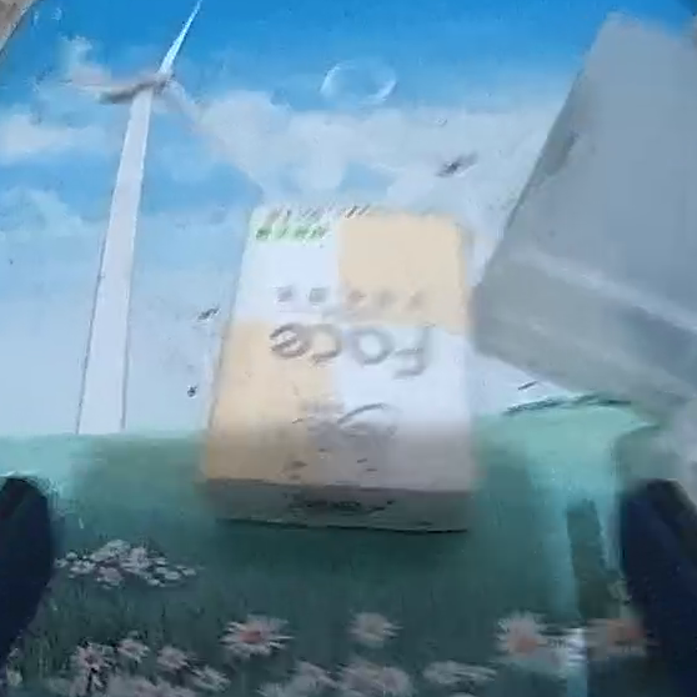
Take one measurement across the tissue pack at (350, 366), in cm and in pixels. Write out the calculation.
Actual size ~ 4.5 cm
Opposite edges: (217, 359), (470, 373)
Size in the image = sqrt((470 - 217)**2 + (373 - 359)**2) = 253 px
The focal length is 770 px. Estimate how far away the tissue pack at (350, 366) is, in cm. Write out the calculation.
Distance from the camera = focal length * actual size / size in the image = 770 * 4.5 / 253 = 13.7 cm
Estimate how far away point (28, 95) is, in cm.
22.2
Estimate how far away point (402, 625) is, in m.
0.124
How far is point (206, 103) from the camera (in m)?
0.217
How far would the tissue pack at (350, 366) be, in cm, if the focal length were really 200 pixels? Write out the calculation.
Distance from the camera = focal length * actual size / size in the image = 200 * 4.5 / 253 = 3.6 cm
